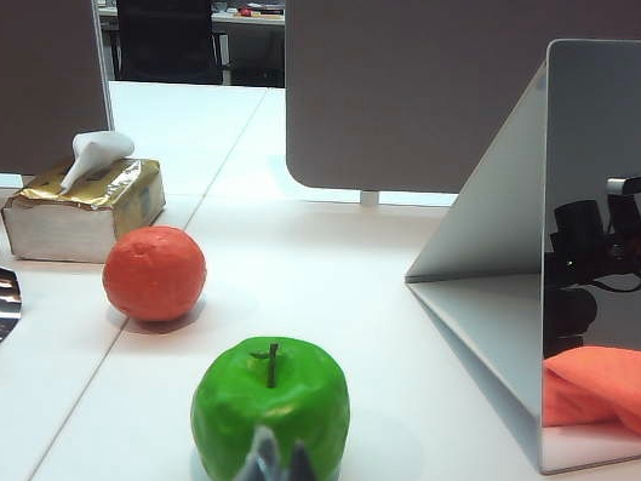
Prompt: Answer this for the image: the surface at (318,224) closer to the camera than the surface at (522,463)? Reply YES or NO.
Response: NO

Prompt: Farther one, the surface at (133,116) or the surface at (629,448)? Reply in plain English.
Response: The surface at (133,116), it's more distant.

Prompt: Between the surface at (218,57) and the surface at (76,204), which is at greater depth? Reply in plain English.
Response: I'd go with the surface at (218,57).

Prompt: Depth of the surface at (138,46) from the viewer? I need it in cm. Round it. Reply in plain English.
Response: 299 cm.

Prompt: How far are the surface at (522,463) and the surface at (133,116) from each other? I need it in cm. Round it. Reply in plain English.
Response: About 91 cm.

